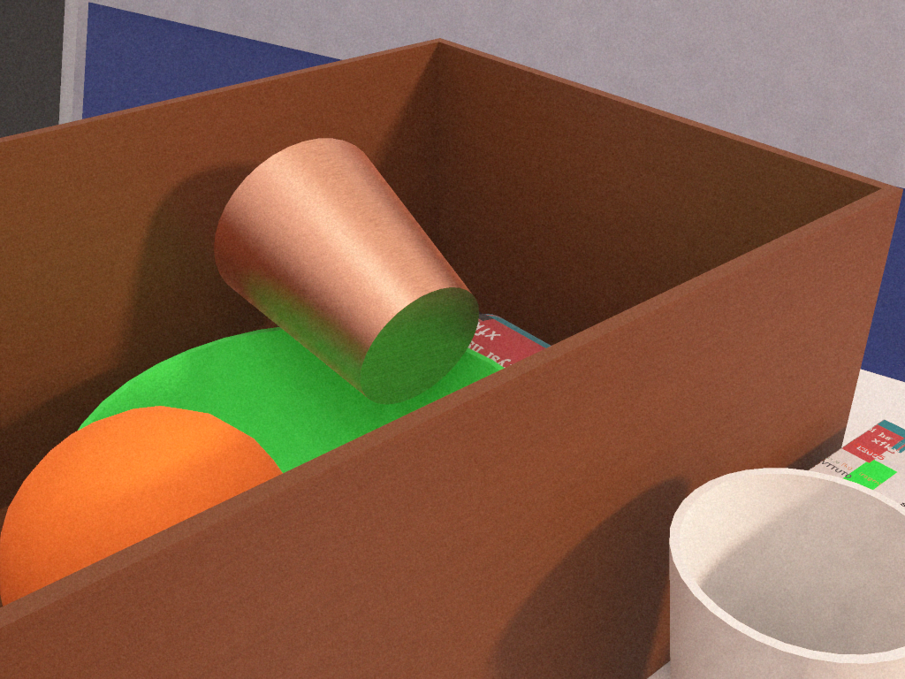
The cup located at column 346, row 270 is at a depth of 42.3 cm.
Comparing the spot at pixel column 67, row 213 and the spot at pixel column 525, row 18, the more distant object is the spot at pixel column 525, row 18.
The spot at pixel column 779, row 548 sits 35.4 cm from the camera.
From the lens, the spot at pixel column 842, row 650 is about 35.4 cm away.
Comparing the spot at pixel column 231, row 177 and the spot at pixel column 390, row 19, the more distant object is the spot at pixel column 390, row 19.
